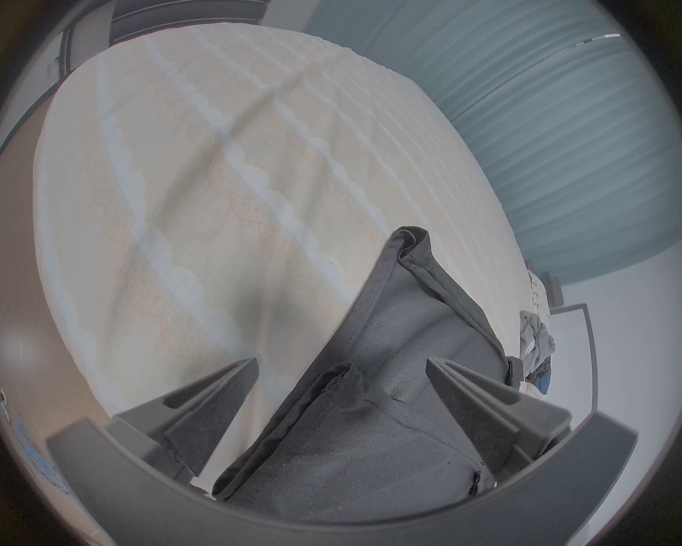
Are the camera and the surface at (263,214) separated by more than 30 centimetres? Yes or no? no
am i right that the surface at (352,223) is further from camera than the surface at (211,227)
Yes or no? yes
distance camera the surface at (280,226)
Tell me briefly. Along the camera's viewing axis, the surface at (280,226) is 11.6 centimetres out.
